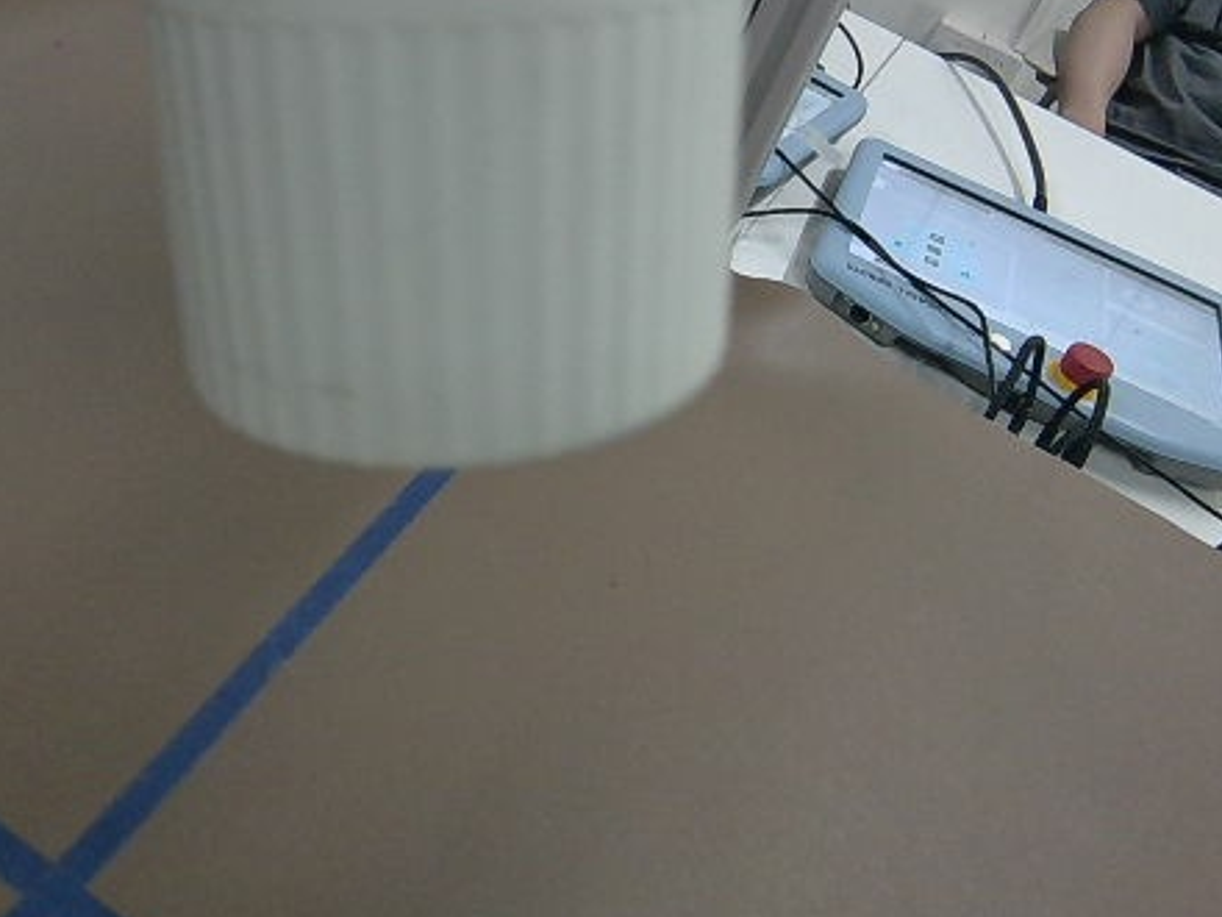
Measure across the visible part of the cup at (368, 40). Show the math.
Physical size ≈ 5.7 cm
Endpoints: (154, 40), (742, 40)
Apparent size = 742 − 154 = 588 px
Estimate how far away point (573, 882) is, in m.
0.36
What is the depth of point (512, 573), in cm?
43.6
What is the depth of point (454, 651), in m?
0.40
